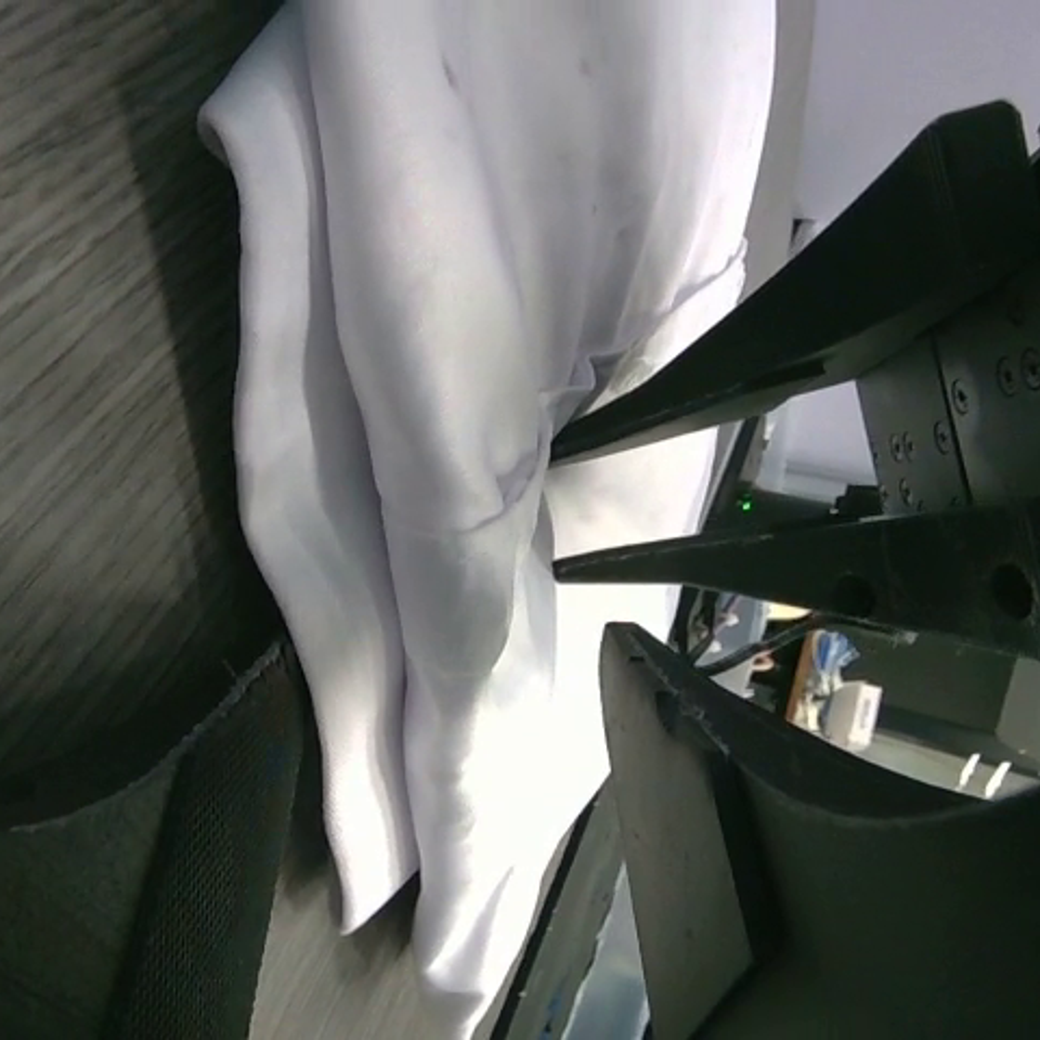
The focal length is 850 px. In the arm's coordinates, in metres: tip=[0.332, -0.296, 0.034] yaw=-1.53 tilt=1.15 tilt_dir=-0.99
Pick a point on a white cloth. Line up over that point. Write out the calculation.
White cloth: pixel (573, 172)
Going straight down, the gripper lands at: (457, 628)
Gap right in the image: about 0.042 m
Gap up in the image: about 0.074 m
Image right, in the arm's axes = (cos(yaw), sin(yaw)) = (cos(-1.53), sin(-1.53)) = (0.041, -0.999)
Image up, in the arm's axes = (-sin(yaw), cos(yaw)) = (0.999, 0.041)
Move = gap right * image right + gap up * image up = 0.042 * (0.041, -0.999) + 0.074 * (0.999, 0.041) = (0.076, -0.039) m
Target = tip + move = (0.332, -0.296) + (0.076, -0.039) = (0.408, -0.335) m
Distance to move = sqrt(0.076^2 + (-0.039)^2) = 0.085 m
Lined up before the move (within 0.02 m)? 0.085 >= 0.02, so no
